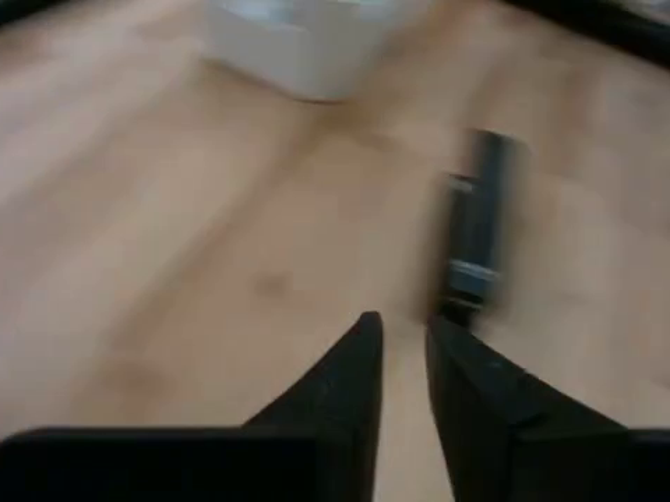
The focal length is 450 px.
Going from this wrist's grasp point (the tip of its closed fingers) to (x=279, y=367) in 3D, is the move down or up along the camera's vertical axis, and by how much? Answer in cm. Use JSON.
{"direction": "down", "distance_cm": 3.8}

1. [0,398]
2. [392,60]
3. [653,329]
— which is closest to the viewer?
[0,398]

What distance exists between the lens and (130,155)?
0.299 metres

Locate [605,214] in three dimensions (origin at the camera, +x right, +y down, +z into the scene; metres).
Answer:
(0.209, -0.029, 0.335)

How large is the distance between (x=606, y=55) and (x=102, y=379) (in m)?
0.583

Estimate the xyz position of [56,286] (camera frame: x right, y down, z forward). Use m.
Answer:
(-0.140, 0.018, 0.235)

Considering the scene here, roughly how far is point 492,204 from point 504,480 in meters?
0.216

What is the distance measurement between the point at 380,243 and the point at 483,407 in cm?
22.1

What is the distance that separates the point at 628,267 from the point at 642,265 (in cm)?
1.3

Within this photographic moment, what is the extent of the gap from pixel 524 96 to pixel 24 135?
403mm

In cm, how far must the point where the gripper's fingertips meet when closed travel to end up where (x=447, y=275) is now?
14.4

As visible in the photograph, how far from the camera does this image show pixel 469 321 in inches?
9.50

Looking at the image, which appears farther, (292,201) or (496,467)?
(292,201)

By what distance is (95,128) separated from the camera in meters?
0.309

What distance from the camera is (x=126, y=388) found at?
210 mm

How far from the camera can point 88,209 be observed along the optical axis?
0.268m

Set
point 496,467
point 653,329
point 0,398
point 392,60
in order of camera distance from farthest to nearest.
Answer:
point 392,60 > point 653,329 > point 0,398 > point 496,467

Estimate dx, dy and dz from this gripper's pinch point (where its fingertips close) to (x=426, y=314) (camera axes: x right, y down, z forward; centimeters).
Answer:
(3.6, 1.6, 14.9)

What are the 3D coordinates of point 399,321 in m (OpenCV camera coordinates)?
(0.037, 0.040, 0.252)

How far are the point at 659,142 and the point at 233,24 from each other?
1.291 feet

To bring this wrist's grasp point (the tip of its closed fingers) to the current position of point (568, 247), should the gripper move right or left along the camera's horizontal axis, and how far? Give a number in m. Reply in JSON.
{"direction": "right", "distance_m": 0.148}

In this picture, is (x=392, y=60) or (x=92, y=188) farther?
(x=392, y=60)

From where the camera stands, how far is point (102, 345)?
22.0 centimetres

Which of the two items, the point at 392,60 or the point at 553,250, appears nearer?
the point at 553,250

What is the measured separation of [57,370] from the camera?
210 millimetres

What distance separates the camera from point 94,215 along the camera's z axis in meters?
0.266

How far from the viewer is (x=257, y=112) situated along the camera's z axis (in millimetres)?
347
